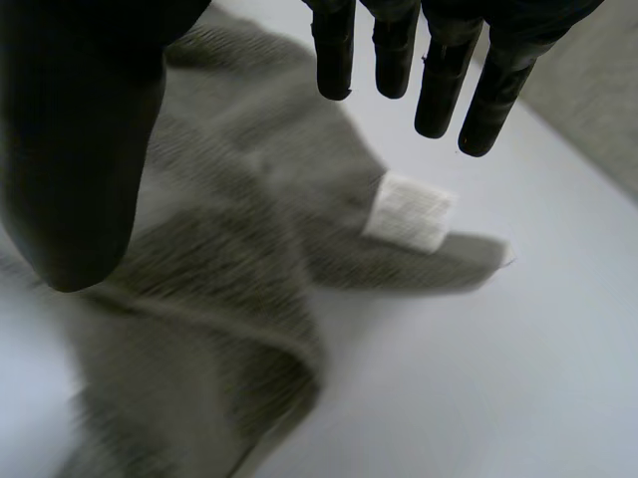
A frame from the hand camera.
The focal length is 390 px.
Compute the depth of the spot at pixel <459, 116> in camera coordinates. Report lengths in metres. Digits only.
0.545
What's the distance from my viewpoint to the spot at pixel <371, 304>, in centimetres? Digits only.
36.1
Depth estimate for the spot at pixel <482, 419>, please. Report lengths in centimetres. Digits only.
31.4
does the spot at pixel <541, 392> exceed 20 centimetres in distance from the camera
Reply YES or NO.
YES
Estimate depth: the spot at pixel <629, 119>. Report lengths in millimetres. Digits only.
520
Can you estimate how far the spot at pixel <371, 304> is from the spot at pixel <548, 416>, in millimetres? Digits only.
175
